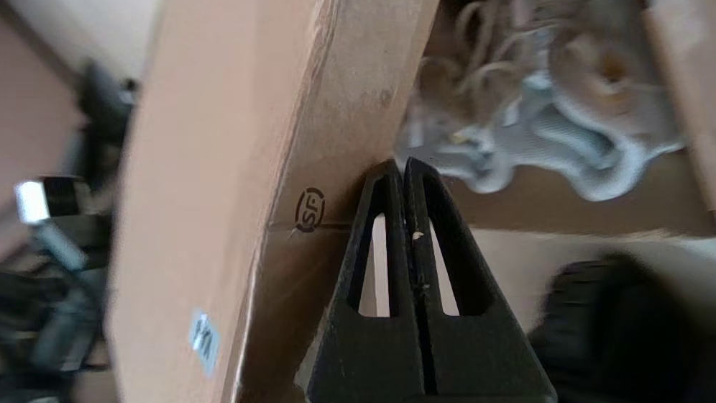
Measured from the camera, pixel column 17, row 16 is 129.1 centimeters away.
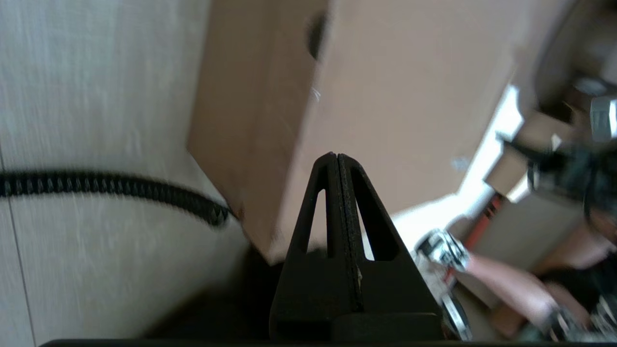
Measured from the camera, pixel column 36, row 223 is 28.7 centimeters away.
